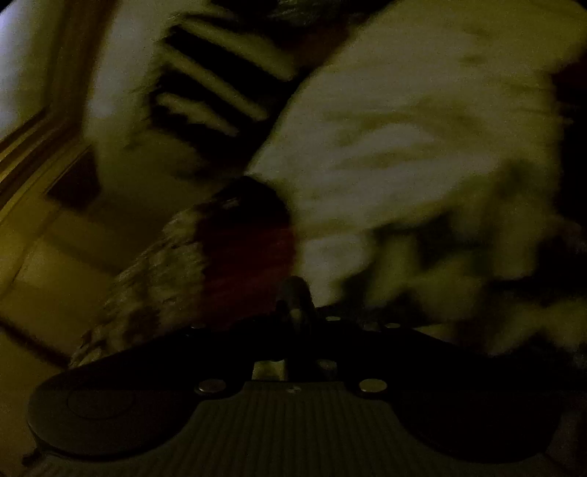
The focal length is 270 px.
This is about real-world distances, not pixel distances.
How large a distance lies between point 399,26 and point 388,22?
8.1 cm

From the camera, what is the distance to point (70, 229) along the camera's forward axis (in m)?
1.68

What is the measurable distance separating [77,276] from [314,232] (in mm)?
1966

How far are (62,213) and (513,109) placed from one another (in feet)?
8.77

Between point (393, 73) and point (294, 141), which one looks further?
point (294, 141)

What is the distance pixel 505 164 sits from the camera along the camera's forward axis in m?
0.18

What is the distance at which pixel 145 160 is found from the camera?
2.11 metres

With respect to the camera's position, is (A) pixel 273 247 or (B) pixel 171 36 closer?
(A) pixel 273 247

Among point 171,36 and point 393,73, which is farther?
point 171,36

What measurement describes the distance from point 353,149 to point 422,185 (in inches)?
7.77

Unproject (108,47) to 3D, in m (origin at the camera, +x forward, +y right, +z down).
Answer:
(1.482, -1.642, -1.697)

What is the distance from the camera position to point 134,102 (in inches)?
72.45

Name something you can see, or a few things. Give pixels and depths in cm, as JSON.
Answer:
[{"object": "pale garment", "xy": [421, 128], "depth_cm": 28.7}, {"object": "striped cloth", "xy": [212, 81], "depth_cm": 155.3}, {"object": "red cloth", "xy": [249, 249], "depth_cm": 56.1}, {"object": "printed fabric", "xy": [158, 286], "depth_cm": 55.7}]

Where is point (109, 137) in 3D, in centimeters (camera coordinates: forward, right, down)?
(213.0, -187.3, -106.1)

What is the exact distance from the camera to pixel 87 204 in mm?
2398

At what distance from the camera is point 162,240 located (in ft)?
2.02

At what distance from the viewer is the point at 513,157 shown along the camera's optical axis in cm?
17.2

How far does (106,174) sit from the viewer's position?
93.51 inches
